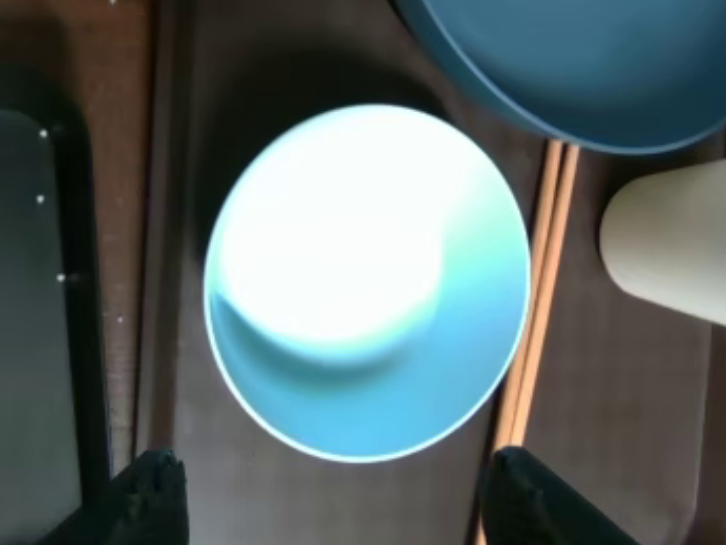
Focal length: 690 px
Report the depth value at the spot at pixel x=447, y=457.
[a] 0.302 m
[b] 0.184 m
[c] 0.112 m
a
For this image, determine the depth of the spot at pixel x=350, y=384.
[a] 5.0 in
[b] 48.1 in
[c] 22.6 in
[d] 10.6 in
d
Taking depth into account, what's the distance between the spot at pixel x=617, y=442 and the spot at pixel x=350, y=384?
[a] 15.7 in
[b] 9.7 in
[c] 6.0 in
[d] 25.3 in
c
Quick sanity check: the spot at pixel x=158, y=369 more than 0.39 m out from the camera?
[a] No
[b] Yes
a
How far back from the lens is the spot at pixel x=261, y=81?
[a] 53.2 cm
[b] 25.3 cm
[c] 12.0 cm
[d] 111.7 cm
b
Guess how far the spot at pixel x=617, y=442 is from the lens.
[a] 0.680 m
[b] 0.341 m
b
